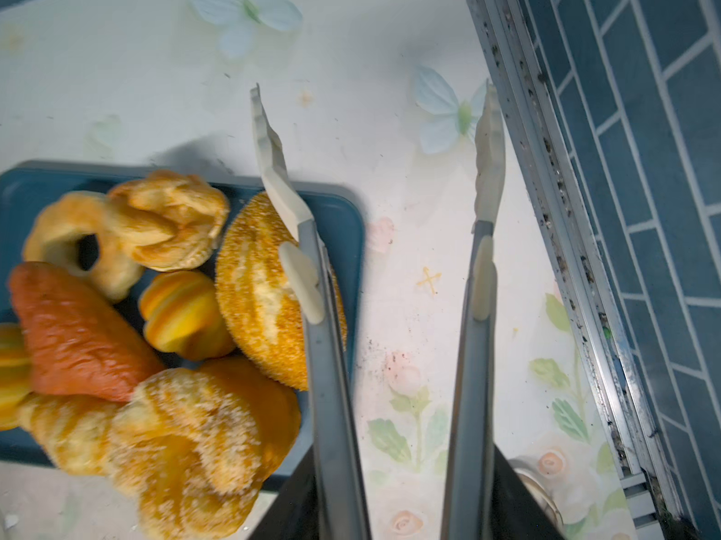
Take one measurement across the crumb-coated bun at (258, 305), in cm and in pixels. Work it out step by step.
Physical size ≈ 13.9 cm
Opposite edges: (249, 202), (265, 373)
Size in the image = sqrt((265 - 249)^2 + (373 - 202)^2) = 172 px
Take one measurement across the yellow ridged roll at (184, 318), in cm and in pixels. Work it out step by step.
Physical size ≈ 7.5 cm
Opposite edges: (175, 271), (193, 360)
Size in the image = sqrt((193 - 175)^2 + (360 - 271)^2) = 91 px
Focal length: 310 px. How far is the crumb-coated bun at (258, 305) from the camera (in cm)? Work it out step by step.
Depth = focal length * physical size / size in the image = 310 * 13.9 / 172 = 25.1 cm
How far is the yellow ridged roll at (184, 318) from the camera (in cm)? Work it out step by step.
Depth = focal length * physical size / size in the image = 310 * 7.5 / 91 = 25.5 cm
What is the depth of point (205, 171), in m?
0.32
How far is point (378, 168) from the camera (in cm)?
31.0
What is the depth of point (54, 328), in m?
0.24
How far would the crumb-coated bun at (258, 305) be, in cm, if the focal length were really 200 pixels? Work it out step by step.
Depth = focal length * physical size / size in the image = 200 * 13.9 / 172 = 16.2 cm
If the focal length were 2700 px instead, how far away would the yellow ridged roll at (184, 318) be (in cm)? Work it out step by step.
Depth = focal length * physical size / size in the image = 2700 * 7.5 / 91 = 222.5 cm
